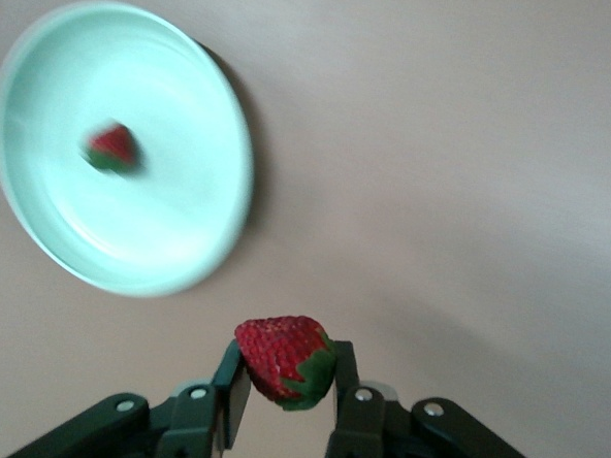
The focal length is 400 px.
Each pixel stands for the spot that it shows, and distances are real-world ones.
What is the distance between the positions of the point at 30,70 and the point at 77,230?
12.1 centimetres

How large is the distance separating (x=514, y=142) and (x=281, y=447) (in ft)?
0.970

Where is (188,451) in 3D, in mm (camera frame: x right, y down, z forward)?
(-25, 48, 87)

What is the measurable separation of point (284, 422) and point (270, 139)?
227 millimetres

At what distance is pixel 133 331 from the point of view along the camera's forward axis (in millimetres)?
343

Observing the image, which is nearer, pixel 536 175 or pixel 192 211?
pixel 536 175

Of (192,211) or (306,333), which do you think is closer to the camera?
(306,333)

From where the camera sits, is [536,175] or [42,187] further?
[42,187]

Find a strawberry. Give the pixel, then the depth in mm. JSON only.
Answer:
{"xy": [283, 356], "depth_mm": 129}

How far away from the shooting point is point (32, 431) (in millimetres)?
396

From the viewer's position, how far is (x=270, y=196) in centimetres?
29.1

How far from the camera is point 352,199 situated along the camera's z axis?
10.95 inches

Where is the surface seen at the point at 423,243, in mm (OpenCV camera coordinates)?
(82, 10, 274)

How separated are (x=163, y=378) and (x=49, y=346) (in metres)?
0.116

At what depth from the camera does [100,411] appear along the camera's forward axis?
0.354 ft

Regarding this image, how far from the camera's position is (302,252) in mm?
294

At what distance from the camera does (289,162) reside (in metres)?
0.282

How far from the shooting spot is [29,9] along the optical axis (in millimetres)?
302
